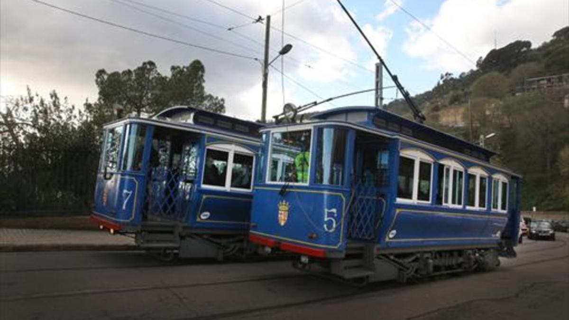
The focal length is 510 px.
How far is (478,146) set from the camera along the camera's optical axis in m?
14.3

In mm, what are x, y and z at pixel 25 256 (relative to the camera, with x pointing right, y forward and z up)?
(-5580, 10992, -2083)

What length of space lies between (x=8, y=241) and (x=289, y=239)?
7542mm

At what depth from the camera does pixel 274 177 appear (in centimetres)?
991

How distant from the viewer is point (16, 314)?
6.60m

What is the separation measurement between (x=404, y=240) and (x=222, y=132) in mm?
4894

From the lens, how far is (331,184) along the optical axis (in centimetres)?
888

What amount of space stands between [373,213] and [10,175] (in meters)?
12.0

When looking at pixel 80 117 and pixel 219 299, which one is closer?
pixel 219 299

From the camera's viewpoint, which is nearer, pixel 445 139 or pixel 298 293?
pixel 298 293

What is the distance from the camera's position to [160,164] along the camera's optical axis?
39.9ft

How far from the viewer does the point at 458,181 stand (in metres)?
12.3

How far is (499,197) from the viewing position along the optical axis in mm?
14781

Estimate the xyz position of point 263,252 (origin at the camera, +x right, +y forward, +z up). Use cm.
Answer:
(-41, 1020, -186)

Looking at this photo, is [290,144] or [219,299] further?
[290,144]

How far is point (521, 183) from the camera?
1667 centimetres

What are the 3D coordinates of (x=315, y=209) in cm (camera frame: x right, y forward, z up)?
(54, 888, -86)

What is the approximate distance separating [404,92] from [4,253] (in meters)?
10.5

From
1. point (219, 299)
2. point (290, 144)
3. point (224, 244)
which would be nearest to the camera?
point (219, 299)

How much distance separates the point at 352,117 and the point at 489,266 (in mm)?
7271

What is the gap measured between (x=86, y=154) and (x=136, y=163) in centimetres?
741

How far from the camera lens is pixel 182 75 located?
25.6 m

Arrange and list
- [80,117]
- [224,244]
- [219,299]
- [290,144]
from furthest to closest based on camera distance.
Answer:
[80,117] > [224,244] > [290,144] > [219,299]
